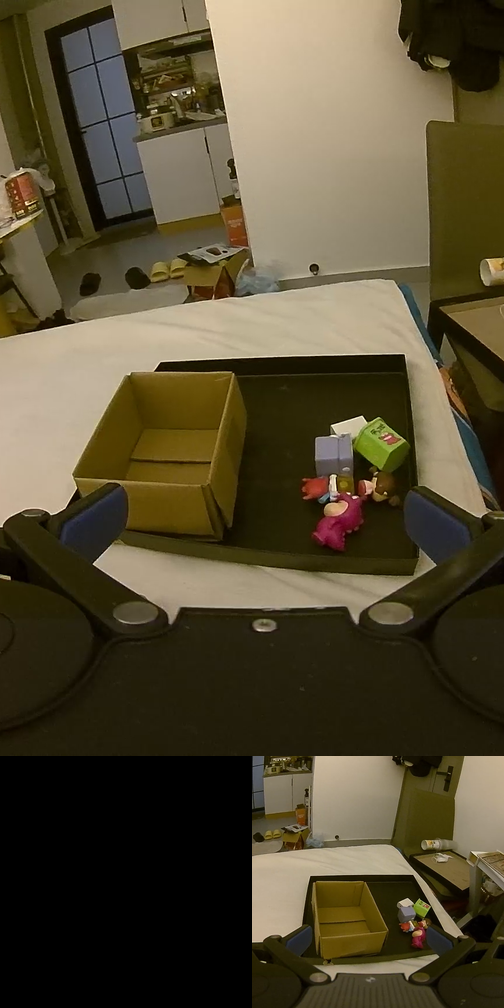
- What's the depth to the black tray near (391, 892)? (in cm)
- Around 66.1 centimetres.
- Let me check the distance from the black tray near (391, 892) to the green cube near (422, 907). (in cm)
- Just about 15.1 centimetres.
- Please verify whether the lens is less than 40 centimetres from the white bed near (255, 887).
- no
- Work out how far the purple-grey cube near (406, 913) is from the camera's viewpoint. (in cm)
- Somewhere near 52.6 centimetres.
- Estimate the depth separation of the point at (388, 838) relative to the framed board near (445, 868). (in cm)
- It's 115.3 centimetres deeper.
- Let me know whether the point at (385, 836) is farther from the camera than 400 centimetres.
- no
